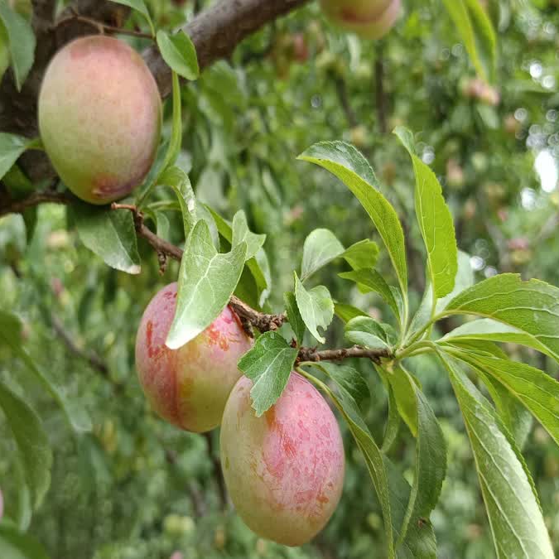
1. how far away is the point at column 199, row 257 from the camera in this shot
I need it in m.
About 0.293 m.
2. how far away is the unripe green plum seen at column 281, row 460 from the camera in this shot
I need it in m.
About 0.308 m.
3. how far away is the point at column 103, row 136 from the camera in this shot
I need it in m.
About 0.359 m.
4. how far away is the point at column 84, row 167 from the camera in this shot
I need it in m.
About 0.361 m.
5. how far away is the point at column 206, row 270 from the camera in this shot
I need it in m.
About 0.293 m.
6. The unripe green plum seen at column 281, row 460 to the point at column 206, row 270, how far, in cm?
Somewhere around 5.8 cm.
